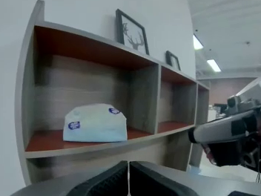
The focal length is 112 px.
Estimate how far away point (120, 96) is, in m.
0.393
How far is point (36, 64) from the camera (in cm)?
21.5
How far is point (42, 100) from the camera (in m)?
0.247
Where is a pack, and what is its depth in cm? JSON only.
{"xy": [95, 123], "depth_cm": 21.5}
